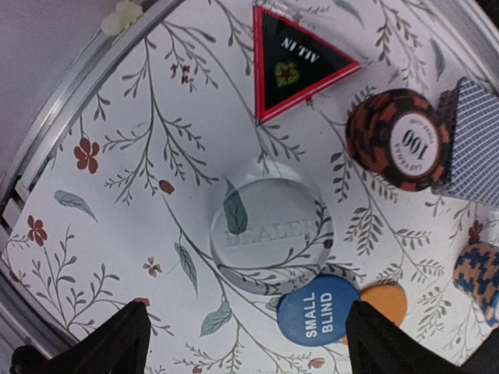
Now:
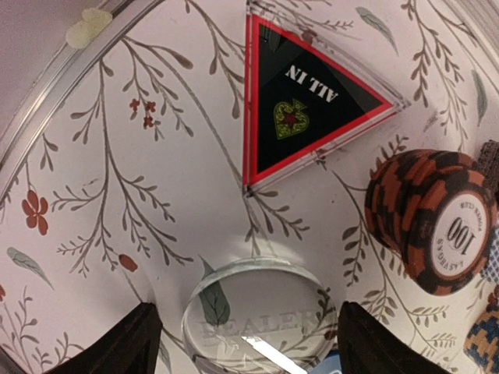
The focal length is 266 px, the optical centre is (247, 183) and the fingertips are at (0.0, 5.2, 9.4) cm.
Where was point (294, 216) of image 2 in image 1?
[293, 143]
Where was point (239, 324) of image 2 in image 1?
[255, 232]
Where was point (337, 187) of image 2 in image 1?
[324, 122]
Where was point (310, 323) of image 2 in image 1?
[311, 231]
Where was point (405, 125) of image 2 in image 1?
[372, 79]
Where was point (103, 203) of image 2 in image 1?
[148, 141]
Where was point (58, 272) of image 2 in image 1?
[103, 204]
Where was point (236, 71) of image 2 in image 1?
[247, 43]
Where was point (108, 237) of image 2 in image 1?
[151, 167]
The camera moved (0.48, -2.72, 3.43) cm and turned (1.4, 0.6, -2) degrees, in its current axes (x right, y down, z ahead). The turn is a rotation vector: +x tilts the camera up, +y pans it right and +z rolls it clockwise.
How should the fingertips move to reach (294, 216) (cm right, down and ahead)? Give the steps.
In image 1: (293, 143)
Lens distortion: small
With the camera's turn undone = (293, 143) rotated by (-1.4, -0.6, 2) degrees = (291, 151)
Parallax in y = 151 - 216 = -65 px
Pixels from centre = 151 - 183 = -32 px
Depth = (focal length * move down - pixels from centre * move ahead) / parallax = (266 * (-2.72) - (-32) * 3.43) / (-65) = (-723.52 - (-109.76)) / (-65) = -613.76 / (-65) = 9.4 cm
Right of the camera = (x - centre x) * depth / focal length = (294 - 247) * 9.4 / 266 = 1.7 cm
Down from the camera = (y - centre y) * depth / focal length = (216 - 183) * 9.4 / 266 = 1.2 cm
From the fingertips = (right, down, depth) - fingertips = (1.7, 1.2, 9.4) - (0.0, 5.2, 9.4) = (1.7, -4.0, 0.0) cm
Between the fingers? no
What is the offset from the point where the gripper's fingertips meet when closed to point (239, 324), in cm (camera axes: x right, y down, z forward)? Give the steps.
In image 1: (255, 232)
Lens distortion: too large to triangulate
Depth by eye: about 9.6 cm
Right of the camera: about -0.3 cm
Down from the camera: about 5.6 cm
From the fingertips = (right, down, depth) - fingertips = (-0.3, 5.6, 9.6) - (0.0, 5.2, 9.4) = (-0.3, 0.4, 0.2) cm
Between the fingers? yes
